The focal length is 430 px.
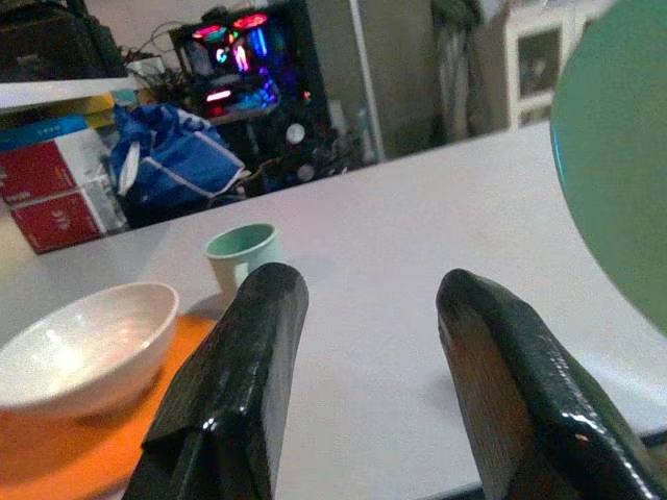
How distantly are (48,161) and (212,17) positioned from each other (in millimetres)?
597

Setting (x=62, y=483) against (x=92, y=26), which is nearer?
(x=62, y=483)

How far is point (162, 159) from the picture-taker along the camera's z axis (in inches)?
32.89

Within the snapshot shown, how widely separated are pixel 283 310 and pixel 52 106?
100.9cm

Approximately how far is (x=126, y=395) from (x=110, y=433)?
3.2cm

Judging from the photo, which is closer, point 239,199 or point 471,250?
point 471,250

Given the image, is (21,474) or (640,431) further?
(21,474)

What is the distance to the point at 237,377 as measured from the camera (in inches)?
2.38

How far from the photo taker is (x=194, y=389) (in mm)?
61

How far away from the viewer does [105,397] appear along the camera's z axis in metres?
0.311

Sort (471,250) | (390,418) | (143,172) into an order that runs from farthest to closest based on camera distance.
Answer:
(143,172)
(471,250)
(390,418)

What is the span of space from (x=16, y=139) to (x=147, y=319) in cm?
66.9

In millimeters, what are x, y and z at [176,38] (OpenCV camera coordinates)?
(-428, -556, 1110)

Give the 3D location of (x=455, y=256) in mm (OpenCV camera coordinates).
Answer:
(129, 10, 465)

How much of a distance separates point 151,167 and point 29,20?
0.404m

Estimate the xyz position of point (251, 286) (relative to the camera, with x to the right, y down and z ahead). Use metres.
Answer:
(-0.017, 0.008, 0.083)

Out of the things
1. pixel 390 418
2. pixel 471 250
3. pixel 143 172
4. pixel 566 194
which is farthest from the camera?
pixel 143 172

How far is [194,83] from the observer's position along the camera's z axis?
1.160 meters

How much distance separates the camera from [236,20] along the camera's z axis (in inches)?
44.86

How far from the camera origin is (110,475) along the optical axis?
0.290m

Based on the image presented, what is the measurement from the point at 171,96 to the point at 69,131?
0.418 metres

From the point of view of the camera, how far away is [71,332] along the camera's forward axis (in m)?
0.387

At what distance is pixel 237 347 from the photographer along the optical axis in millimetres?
66
